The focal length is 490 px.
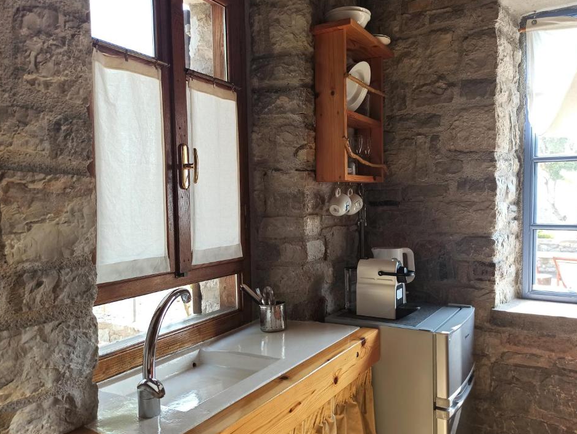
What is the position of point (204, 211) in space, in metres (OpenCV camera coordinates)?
(-0.33, -0.02, 1.94)

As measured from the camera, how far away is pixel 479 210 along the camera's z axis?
93.0 inches

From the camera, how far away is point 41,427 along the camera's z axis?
1100 mm

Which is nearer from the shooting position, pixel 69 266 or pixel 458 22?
pixel 69 266

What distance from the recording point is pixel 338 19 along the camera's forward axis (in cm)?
223

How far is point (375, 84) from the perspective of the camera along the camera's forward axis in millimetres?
2564

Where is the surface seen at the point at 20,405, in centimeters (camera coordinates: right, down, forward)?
(-57, 40, 106)

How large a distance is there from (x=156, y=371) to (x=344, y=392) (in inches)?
27.2

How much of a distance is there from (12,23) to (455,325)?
71.2 inches

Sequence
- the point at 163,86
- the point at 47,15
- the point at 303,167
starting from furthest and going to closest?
the point at 303,167, the point at 163,86, the point at 47,15

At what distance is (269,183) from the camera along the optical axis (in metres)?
2.22

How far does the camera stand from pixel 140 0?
1.72m

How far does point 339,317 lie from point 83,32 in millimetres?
1525

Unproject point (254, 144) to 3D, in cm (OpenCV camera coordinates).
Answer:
(-15, -33, 223)

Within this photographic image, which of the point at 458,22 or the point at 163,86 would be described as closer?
the point at 163,86

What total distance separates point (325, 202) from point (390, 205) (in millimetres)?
485

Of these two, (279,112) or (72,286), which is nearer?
(72,286)

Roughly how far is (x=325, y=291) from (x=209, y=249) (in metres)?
0.63

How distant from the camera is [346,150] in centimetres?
217

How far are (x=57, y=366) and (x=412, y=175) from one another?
1918 millimetres

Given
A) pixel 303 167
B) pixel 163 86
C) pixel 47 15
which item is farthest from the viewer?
pixel 303 167

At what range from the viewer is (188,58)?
6.29 feet

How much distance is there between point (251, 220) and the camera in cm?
225
